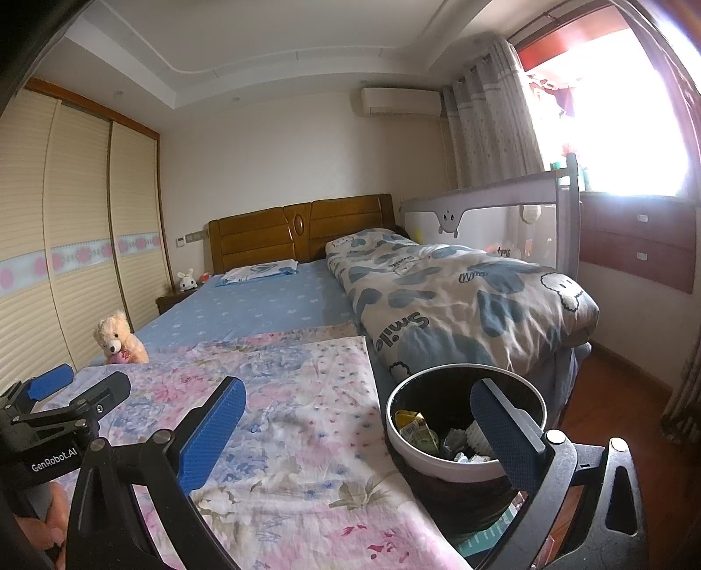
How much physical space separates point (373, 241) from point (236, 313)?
1.264 metres

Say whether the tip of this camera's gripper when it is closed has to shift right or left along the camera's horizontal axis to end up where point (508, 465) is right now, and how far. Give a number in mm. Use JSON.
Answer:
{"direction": "right", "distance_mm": 52}

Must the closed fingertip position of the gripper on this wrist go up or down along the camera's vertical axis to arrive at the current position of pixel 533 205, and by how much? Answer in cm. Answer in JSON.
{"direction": "up", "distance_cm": 38.6}

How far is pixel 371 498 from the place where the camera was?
0.200m

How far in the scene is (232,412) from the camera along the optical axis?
0.099 metres

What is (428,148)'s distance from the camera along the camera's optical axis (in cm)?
237.8

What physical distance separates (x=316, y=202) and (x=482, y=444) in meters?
2.403

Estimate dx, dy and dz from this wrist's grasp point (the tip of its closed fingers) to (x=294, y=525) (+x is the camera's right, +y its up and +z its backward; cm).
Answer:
(-5.6, -16.5, -4.5)

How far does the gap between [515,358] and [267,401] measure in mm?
450

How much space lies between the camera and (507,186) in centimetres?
90.2

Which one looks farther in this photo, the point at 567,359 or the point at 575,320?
the point at 567,359

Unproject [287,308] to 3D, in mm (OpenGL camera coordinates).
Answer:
(-303, -32, -1169)

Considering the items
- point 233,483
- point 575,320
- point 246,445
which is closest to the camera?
point 233,483

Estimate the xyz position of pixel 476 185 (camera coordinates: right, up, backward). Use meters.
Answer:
(1.080, 1.042, -2.107)

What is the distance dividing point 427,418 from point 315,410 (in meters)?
0.168

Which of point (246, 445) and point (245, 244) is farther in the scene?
point (245, 244)

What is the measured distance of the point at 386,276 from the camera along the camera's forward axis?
1096 millimetres

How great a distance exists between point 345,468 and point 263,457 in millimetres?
101

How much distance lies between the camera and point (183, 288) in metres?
2.115

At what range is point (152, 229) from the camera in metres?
2.037

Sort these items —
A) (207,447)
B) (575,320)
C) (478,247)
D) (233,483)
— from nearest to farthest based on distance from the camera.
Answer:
1. (207,447)
2. (233,483)
3. (575,320)
4. (478,247)

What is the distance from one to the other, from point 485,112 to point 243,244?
96.95 inches

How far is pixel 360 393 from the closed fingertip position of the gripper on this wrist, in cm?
27.1

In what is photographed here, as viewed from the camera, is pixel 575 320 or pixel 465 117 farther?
pixel 465 117

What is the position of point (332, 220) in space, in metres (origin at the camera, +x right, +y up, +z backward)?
(-0.216, 0.735, -2.402)

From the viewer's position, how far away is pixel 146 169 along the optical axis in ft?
6.009

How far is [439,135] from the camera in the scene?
2.352m
